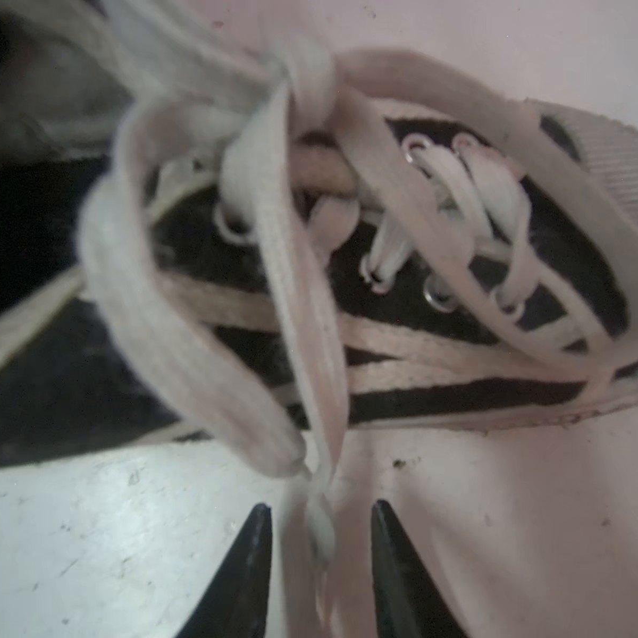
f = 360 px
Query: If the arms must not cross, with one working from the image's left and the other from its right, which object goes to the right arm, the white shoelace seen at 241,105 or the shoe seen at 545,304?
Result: The shoe
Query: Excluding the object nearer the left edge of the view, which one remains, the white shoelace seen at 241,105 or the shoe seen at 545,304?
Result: The shoe
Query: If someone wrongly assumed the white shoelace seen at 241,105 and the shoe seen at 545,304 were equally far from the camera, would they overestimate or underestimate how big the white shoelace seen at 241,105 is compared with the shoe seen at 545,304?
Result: Overestimate
